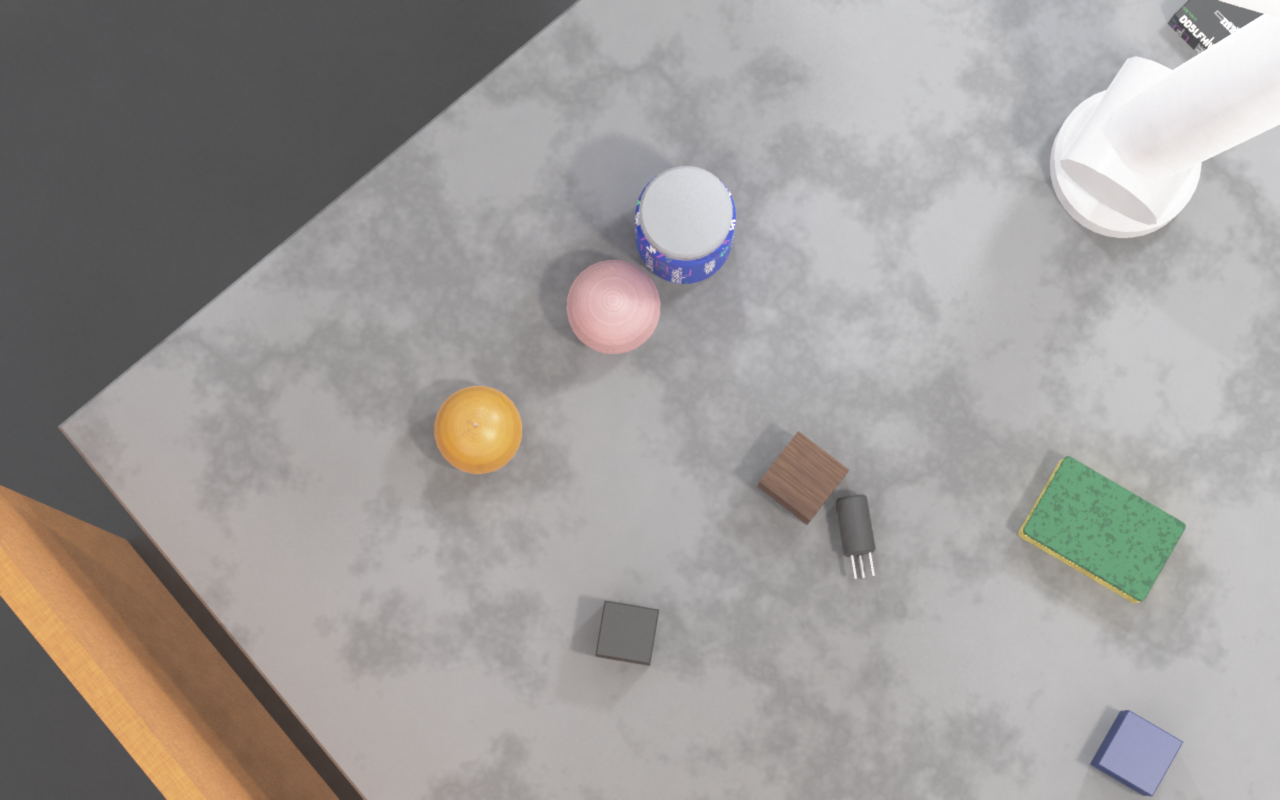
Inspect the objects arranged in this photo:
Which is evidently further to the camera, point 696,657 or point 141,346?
point 141,346

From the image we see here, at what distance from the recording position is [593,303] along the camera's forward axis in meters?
2.292

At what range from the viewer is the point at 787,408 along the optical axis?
2348mm

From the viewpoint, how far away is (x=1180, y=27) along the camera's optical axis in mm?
2359

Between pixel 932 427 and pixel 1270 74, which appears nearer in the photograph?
pixel 1270 74

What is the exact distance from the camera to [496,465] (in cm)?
230.5

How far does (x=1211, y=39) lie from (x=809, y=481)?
432mm

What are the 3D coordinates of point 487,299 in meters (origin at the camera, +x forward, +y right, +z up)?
(2.357, -0.110, 0.072)

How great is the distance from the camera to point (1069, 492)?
2307mm

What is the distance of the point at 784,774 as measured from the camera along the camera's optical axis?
7.607 ft

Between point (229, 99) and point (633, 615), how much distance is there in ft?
3.152

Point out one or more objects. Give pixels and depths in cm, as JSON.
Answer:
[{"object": "cube", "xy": [802, 478], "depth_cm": 229.7}, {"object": "block", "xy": [1136, 753], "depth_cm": 227.6}]

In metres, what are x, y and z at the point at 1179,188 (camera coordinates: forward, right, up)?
(2.260, 0.372, 0.146)

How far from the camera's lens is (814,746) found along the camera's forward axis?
7.614 ft

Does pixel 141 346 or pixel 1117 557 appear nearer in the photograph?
pixel 1117 557

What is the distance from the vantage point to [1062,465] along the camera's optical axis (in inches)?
90.89

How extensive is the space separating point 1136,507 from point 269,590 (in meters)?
0.617

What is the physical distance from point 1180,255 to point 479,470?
52.8cm
